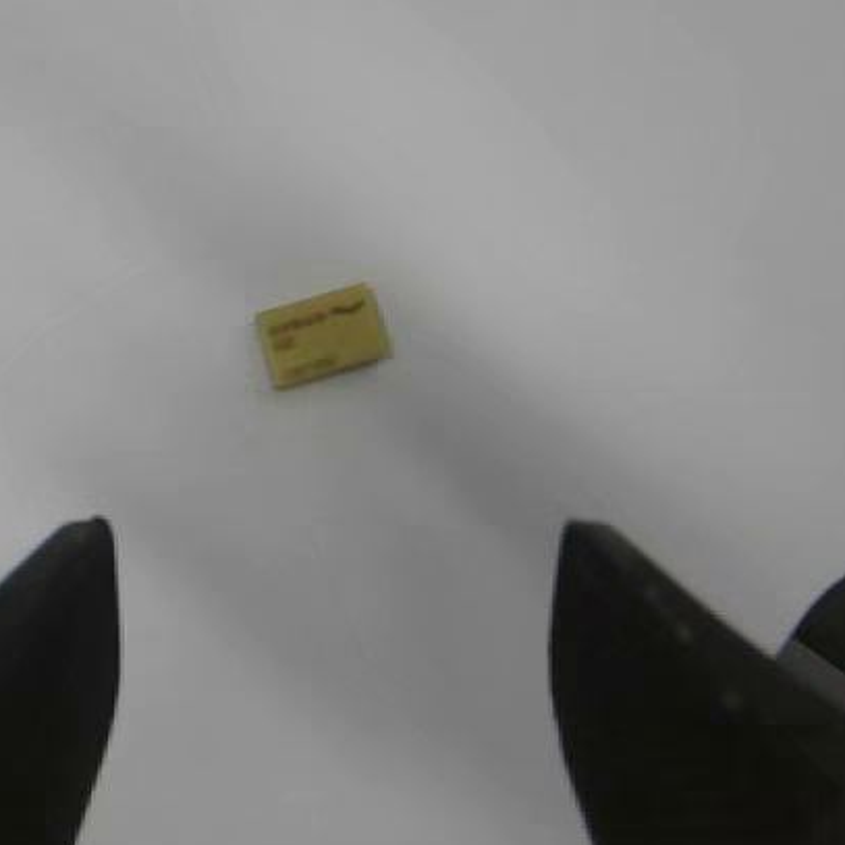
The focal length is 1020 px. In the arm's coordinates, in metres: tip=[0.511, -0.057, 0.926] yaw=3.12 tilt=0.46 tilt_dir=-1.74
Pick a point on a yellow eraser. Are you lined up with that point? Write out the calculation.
Yellow eraser: pixel (333, 333)
Going straight down, the gripper lands at: (281, 504)
Offset right in the image: about 0.012 m
Offset up in the image: about 0.045 m
Image right, in the arm's axes = (cos(yaw), sin(yaw)) = (cos(3.12), sin(3.12)) = (-1.000, 0.022)
Image up, in the arm's axes = (-sin(yaw), cos(yaw)) = (-0.022, -1.000)
Move = offset right * image right + offset up * image up = 0.012 * (-1.000, 0.022) + 0.045 * (-0.022, -1.000) = (-0.013, -0.045) m
Goal = tip + move = (0.511, -0.057) + (-0.013, -0.045) = (0.498, -0.102) m
Length of the move = sqrt((-0.013)^2 + (-0.045)^2) = 0.047 m
Lined up (within 0.02 m)? 0.047 >= 0.02, so no
